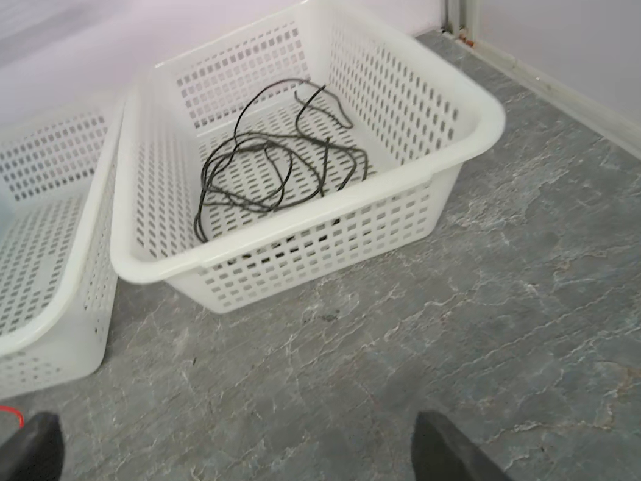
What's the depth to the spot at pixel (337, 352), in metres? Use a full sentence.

Relative to the camera, the spot at pixel (337, 352) sits at a depth of 0.304 metres.

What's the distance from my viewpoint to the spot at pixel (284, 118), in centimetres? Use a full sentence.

The distance from the camera to the spot at pixel (284, 118) is 50.0 centimetres.

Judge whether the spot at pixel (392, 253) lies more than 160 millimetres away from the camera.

Yep

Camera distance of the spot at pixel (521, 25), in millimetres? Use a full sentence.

The distance between the lens and the spot at pixel (521, 25) is 511 millimetres.

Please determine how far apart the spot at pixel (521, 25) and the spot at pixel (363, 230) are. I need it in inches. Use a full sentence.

The spot at pixel (521, 25) and the spot at pixel (363, 230) sit about 14.5 inches from each other.

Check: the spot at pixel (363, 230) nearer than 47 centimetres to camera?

Yep

